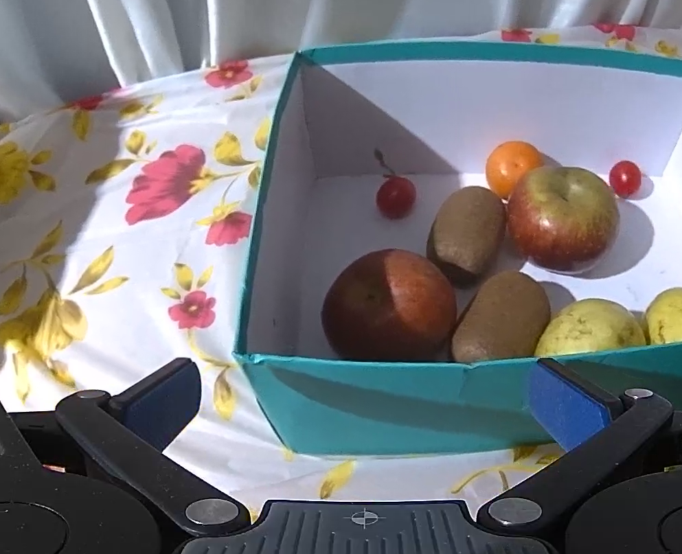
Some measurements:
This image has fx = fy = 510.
> Find the real distance, not the image one, between the flowered cloth near (x=155, y=197) and the point at (x=152, y=325). A rough figure will do.
12cm.
> Find the real distance, not the image one, between the point at (x=182, y=289) and the point at (x=421, y=73). A rough figure will do.
21cm.
> Find the real distance, not the image one, between the point at (x=84, y=155) and the point at (x=417, y=465). A rough figure will do.
39cm.
> Find the real distance, not the image one, between the point at (x=577, y=497) and the point at (x=242, y=27). A rough figure will do.
47cm.
> For this photo, is the point at (x=84, y=155) or the point at (x=577, y=497) closer to the camera?
The point at (x=577, y=497).
> For this photo, is the point at (x=152, y=325) or the flowered cloth near (x=155, y=197) closer to the camera?
The point at (x=152, y=325).
> How much further away from here is the point at (x=421, y=73) than the point at (x=417, y=465)? A rough figure will do.
6cm.
> How much distance separates the camera from the point at (x=242, y=27)? A rough figure will do.
44cm.
